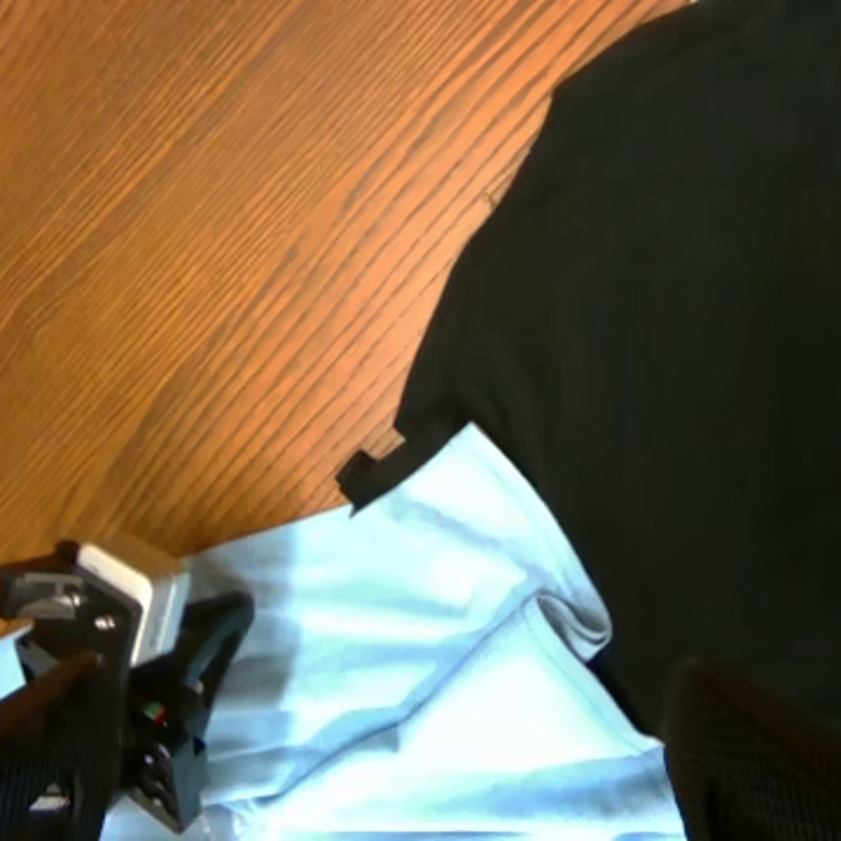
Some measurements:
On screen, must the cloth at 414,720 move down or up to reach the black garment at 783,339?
up
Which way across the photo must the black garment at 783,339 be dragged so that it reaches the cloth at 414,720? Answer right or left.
left
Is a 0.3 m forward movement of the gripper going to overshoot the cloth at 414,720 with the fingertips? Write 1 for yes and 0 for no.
1
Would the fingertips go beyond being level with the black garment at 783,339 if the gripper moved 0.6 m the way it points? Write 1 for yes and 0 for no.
1
